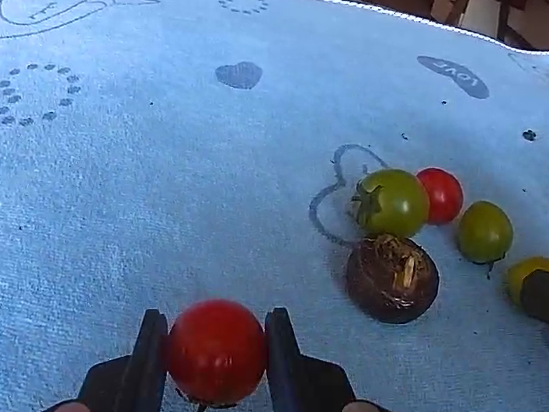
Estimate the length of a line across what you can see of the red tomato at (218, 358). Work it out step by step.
Physical size ≈ 2.7 cm
Endpoints: (200, 301), (234, 406)
Size in pixels = √((234 - 200)² + (406 - 301)²) = 110 px
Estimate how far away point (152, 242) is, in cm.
19.0
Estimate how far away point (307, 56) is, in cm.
35.0
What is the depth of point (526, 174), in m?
0.278
